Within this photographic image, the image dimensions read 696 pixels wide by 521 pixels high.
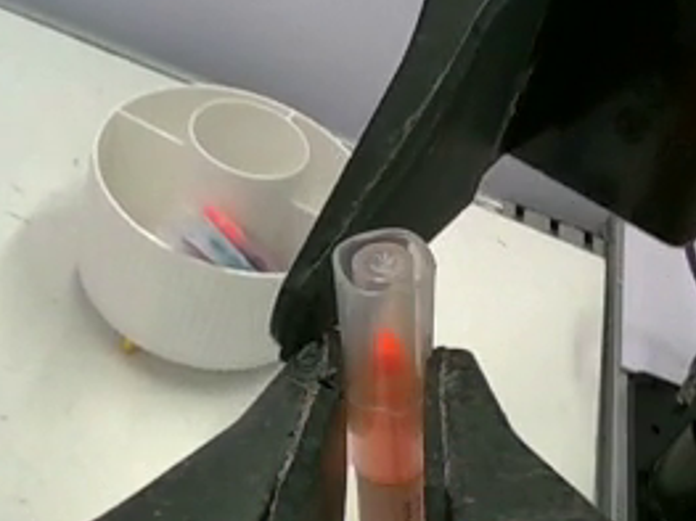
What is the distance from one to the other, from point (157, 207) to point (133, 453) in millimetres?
124

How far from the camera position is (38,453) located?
1.666 feet

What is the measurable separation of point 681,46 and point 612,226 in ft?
2.138

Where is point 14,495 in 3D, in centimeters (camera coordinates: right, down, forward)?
(-15.2, 10.8, 48.8)

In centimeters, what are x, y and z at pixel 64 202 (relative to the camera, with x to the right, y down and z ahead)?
(-16.8, -3.5, 63.5)

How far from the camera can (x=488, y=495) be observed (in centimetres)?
9.0

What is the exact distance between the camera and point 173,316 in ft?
1.719

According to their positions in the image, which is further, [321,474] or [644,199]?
[644,199]

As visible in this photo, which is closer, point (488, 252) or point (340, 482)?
point (340, 482)

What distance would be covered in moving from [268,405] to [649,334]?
0.631 meters

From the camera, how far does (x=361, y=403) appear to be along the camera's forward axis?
0.138m

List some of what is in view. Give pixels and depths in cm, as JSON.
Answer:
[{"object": "glossy white divided tub", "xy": [141, 284], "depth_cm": 51.8}]

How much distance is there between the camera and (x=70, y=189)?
643mm

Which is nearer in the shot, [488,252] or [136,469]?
[136,469]

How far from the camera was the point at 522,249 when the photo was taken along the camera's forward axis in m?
0.746

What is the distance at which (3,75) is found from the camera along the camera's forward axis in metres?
0.702

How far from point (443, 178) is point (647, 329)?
582mm

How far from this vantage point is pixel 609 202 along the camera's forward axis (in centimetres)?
19.6
